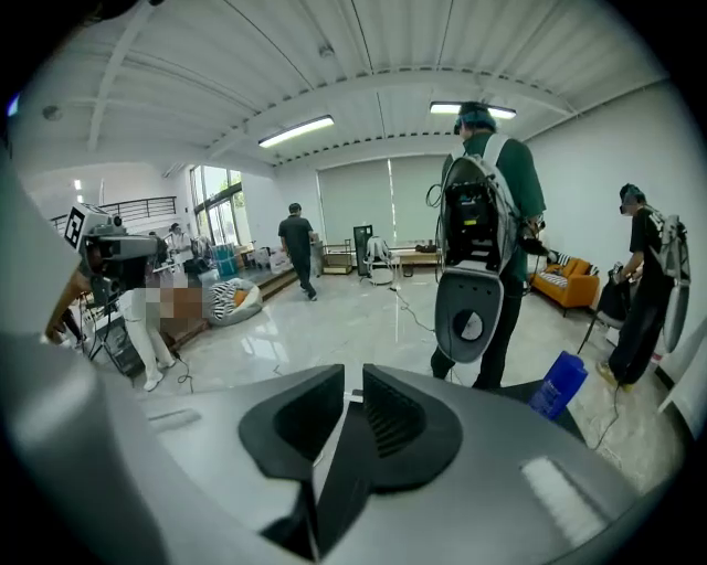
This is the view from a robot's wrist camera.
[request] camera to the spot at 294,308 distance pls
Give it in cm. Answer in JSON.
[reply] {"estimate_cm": 263.0}
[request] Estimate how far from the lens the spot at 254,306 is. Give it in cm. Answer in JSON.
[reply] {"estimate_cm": 249.5}
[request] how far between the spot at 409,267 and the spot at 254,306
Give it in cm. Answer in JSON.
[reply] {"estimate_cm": 315.2}
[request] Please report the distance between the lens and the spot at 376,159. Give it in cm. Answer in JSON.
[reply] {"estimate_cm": 346.0}
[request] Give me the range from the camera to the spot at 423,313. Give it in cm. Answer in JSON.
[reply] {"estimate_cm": 203.9}
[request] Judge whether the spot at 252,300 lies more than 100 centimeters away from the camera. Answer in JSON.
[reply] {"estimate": true}
